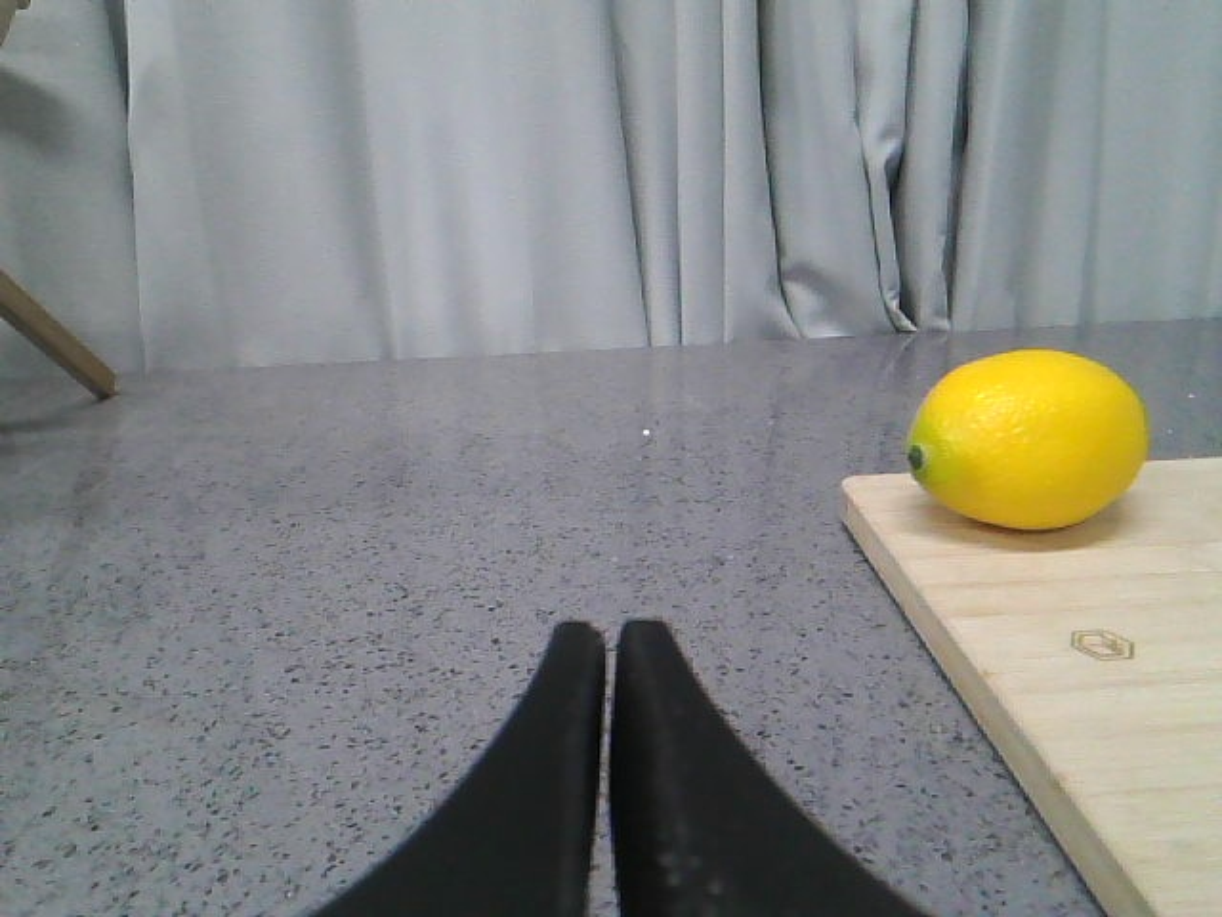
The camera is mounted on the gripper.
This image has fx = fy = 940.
the lemon at <1028, 440> real width: 8.0 centimeters
